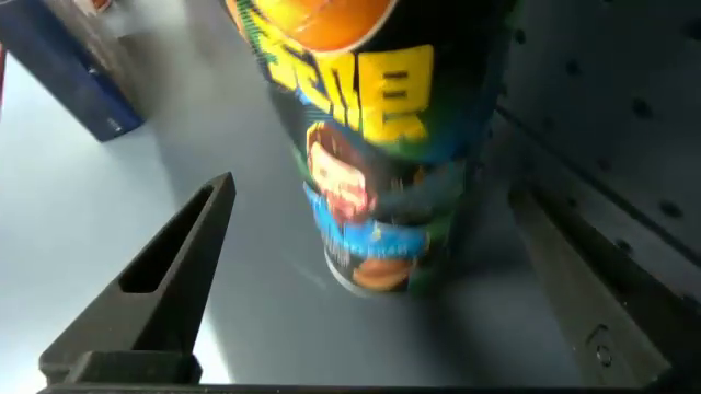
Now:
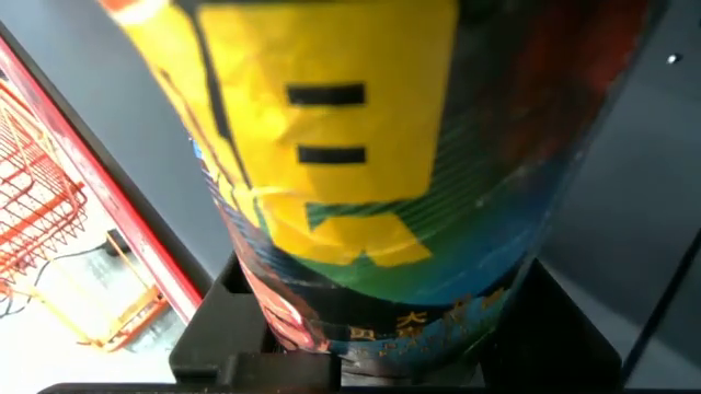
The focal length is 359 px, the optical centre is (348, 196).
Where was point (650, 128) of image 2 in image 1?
out of view
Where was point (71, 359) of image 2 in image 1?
hidden
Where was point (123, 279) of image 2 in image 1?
hidden
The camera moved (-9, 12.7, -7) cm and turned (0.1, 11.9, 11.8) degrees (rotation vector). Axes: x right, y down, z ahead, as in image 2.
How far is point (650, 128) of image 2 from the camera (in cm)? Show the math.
Same point in image 1: out of view, so can't triangulate
Depth by eye ≈ 21.4 cm
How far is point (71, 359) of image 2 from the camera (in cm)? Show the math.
Same point in image 1: hidden, so can't triangulate
Depth by eye ≈ 105.0 cm
